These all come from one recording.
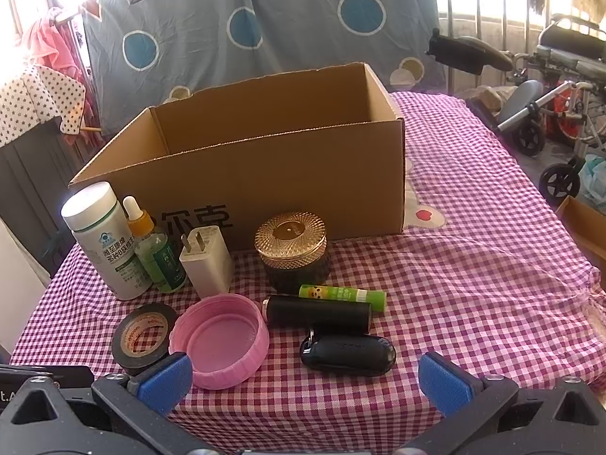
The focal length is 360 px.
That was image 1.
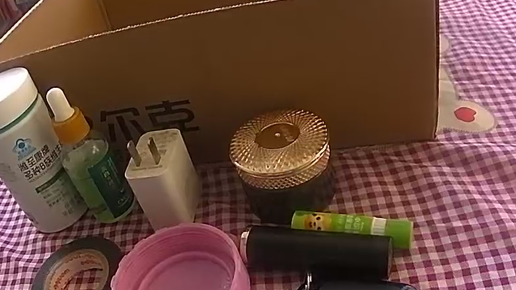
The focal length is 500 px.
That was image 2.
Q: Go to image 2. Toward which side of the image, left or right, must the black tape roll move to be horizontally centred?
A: right
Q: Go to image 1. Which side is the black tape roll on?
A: left
